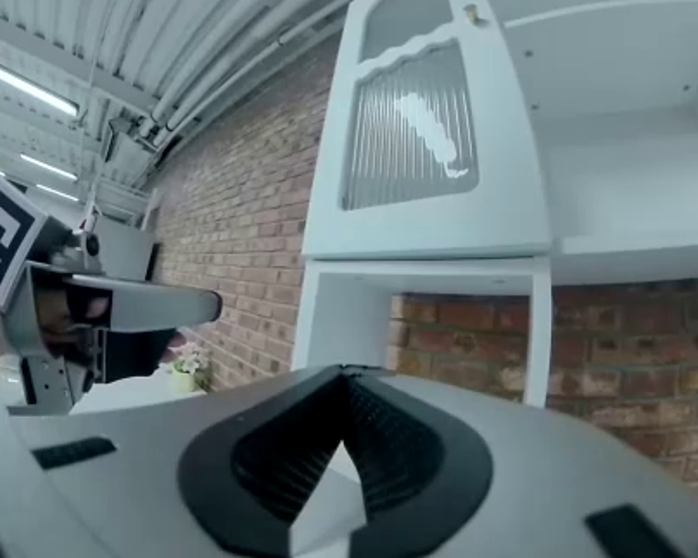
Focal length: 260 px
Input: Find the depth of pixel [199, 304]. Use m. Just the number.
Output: 0.168
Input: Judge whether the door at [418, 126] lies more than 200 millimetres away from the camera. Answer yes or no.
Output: Yes.
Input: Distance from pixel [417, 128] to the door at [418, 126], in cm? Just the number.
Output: 0.3
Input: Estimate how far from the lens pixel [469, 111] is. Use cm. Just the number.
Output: 24.3
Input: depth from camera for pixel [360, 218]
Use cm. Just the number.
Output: 31.0
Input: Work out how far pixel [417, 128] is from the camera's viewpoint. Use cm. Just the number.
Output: 28.7
